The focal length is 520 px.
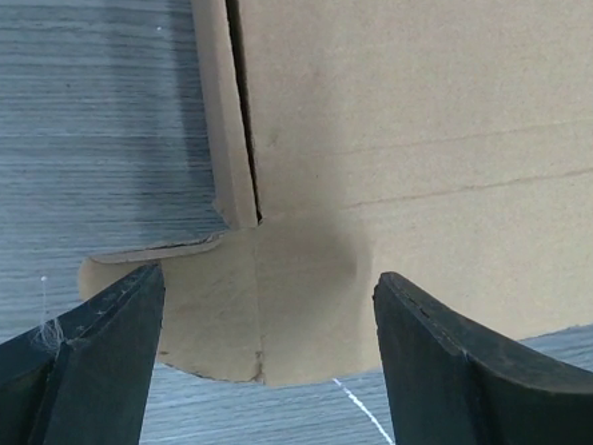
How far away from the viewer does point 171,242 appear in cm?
20.5

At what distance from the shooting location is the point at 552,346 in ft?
0.901

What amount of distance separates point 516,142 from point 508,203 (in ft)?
0.065

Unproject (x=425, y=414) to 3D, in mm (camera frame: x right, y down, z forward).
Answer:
(25, 37, 102)

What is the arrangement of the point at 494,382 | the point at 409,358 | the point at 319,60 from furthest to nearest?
1. the point at 319,60
2. the point at 409,358
3. the point at 494,382

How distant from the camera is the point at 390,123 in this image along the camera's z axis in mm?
155

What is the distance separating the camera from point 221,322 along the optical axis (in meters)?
0.156

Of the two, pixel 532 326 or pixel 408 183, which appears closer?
pixel 408 183

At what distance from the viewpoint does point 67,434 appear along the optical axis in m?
0.082

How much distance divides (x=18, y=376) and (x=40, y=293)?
13.7 centimetres

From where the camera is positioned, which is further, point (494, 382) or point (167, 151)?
point (167, 151)

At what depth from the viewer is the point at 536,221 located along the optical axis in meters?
0.177

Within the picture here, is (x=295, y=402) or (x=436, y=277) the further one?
(x=295, y=402)

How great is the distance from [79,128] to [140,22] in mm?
45

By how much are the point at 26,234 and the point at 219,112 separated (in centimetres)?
9.5

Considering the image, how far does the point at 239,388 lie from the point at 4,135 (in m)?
0.138

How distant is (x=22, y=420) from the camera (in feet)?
0.220

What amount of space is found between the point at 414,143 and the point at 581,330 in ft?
0.601

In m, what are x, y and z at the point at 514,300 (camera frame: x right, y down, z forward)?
(0.074, 0.026, 0.182)

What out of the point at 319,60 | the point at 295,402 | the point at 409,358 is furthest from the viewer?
the point at 295,402

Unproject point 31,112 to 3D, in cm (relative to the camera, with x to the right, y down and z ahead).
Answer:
(-9.5, -3.9, 18.1)

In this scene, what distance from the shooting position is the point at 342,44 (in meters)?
0.146

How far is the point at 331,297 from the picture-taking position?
0.529 feet
